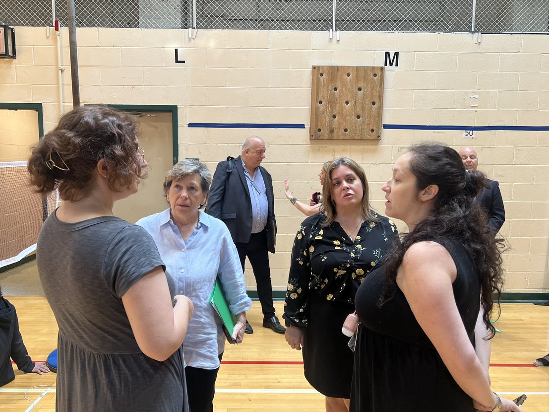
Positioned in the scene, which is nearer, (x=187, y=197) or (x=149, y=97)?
(x=187, y=197)

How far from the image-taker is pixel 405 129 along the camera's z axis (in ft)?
16.0

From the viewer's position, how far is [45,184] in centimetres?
102

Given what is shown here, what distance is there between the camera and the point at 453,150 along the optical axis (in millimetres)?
1365

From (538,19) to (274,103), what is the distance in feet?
10.6

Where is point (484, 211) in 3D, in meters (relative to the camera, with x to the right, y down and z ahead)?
(0.67, 0.02, 1.35)

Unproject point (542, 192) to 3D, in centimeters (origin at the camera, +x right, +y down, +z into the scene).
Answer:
(314, -15, 496)

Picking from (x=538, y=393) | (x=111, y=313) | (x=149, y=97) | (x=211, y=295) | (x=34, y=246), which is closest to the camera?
(x=111, y=313)

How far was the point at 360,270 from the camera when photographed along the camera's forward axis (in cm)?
193

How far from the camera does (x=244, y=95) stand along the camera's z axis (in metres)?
4.80

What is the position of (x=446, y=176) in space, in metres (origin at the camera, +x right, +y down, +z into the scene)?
(0.53, -0.09, 1.29)

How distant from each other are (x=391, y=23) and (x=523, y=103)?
69.6 inches

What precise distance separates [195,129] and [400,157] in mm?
3758

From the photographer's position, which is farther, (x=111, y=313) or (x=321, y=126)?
(x=321, y=126)

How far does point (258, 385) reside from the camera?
3.00 m

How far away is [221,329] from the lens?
1849 millimetres

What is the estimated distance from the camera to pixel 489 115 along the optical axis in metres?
4.85

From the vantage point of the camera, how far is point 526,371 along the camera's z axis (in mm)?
3303

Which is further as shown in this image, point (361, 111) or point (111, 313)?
point (361, 111)

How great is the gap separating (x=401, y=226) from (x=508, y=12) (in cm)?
277

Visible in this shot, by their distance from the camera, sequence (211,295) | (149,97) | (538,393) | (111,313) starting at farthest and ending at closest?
(149,97) > (538,393) > (211,295) > (111,313)

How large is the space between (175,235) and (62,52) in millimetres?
3949

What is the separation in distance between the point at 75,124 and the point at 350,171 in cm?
141
